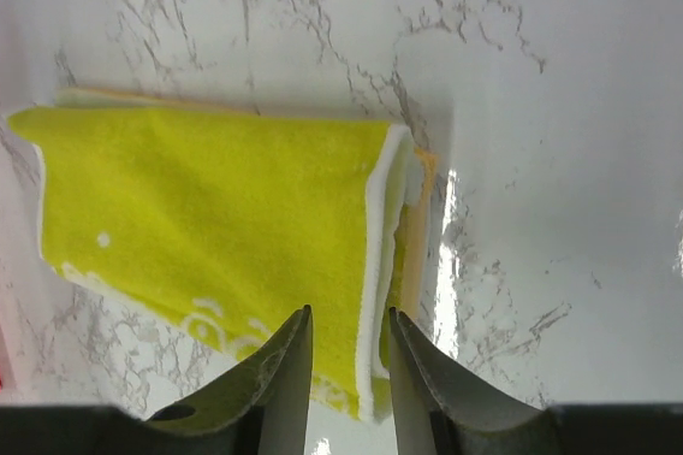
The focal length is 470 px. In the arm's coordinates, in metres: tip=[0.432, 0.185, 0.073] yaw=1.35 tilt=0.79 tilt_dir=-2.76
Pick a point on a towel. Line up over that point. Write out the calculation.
Towel: pixel (217, 222)
Where the gripper would land: (420, 276)
Gap right in the image ≈ -0.092 m
Gap up in the image ≈ 0.019 m
Image right, in the arm's axes = (cos(yaw), sin(yaw)) = (cos(1.35), sin(1.35)) = (0.219, 0.976)
Image up, in the arm's axes = (-sin(yaw), cos(yaw)) = (-0.976, 0.219)
Move = gap right · image right + gap up · image up = -0.092 · (0.219, 0.976) + 0.019 · (-0.976, 0.219) = (-0.039, -0.086) m
New position = tip + move = (0.432, 0.185) + (-0.039, -0.086) = (0.393, 0.099) m
Distance to move = √((-0.039)² + (-0.086)²) = 0.094 m
Lined up to begin with (within 0.02 m)? 0.094 ≥ 0.02, so no
